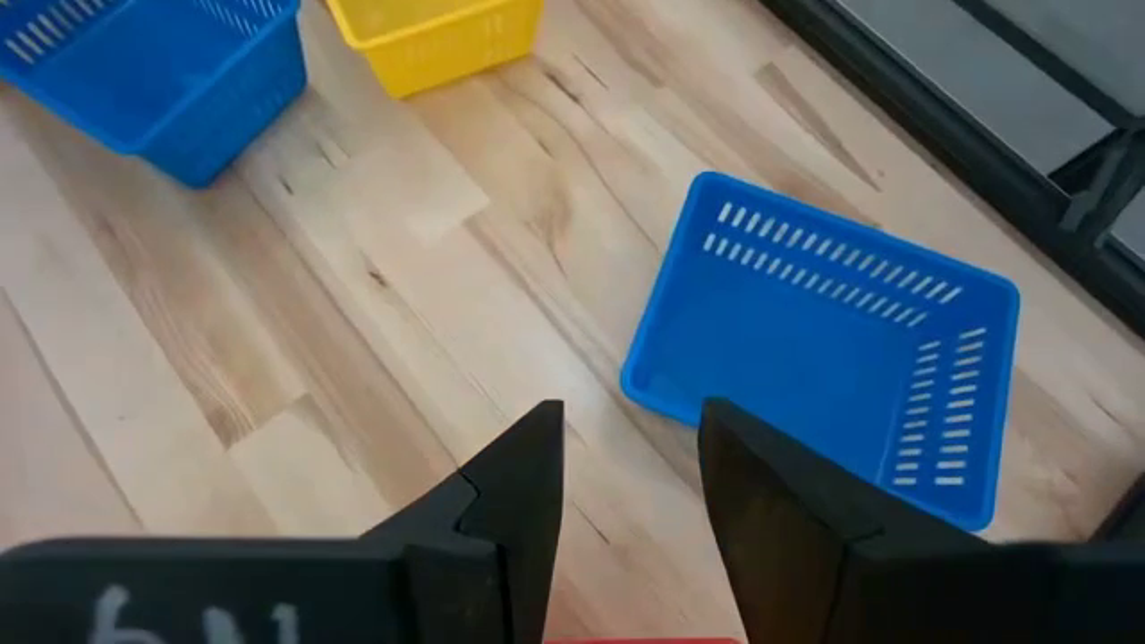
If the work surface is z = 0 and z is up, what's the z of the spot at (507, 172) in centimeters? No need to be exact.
0 cm
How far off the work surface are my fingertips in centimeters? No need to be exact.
17 cm
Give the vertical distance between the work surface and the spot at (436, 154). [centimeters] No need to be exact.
0 cm
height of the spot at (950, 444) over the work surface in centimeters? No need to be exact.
4 cm
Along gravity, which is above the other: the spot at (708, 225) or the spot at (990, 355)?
The spot at (990, 355)
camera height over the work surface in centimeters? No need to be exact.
28 cm
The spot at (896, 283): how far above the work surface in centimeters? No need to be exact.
3 cm
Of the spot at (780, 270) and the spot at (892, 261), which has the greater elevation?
The spot at (892, 261)
